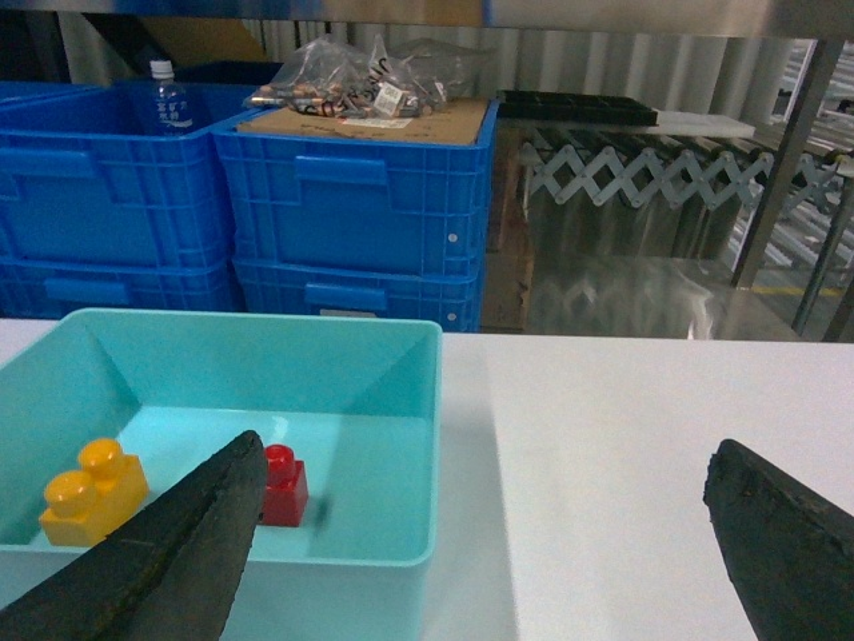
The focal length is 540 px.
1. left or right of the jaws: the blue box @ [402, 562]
Left.
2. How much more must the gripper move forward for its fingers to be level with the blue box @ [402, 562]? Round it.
Approximately 8 cm.
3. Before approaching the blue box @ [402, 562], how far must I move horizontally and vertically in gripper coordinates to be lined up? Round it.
2 cm to the left, 15 cm down.
